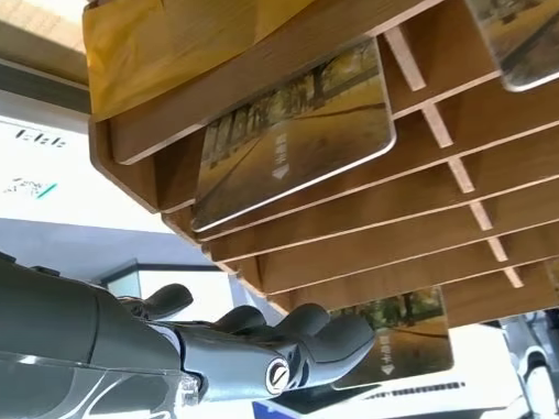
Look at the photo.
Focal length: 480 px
### Is the distance from the camera to pixel [182, 224] greater than the distance to pixel [111, 100]? True or false?
True

### If you stretched a string from pixel [182, 224] straight to pixel [195, 261], how long would it be? In millimeters, please. Roughly is fine.
3882

### how far is it pixel [111, 100] to pixel [260, 285]
In millimeters, please. Roughly is fine.
113

### Out of pixel [302, 227] and pixel [195, 261], which one is the farther away?
pixel [195, 261]

